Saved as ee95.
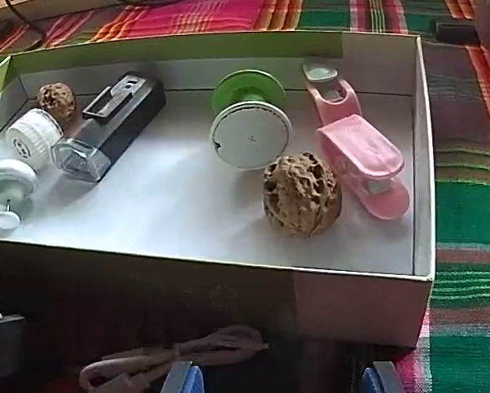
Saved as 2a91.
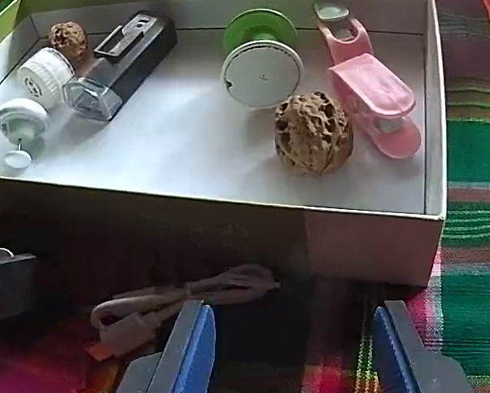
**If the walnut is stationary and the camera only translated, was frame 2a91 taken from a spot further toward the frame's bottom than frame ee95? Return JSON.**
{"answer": "yes"}

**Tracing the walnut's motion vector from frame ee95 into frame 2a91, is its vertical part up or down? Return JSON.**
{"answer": "up"}

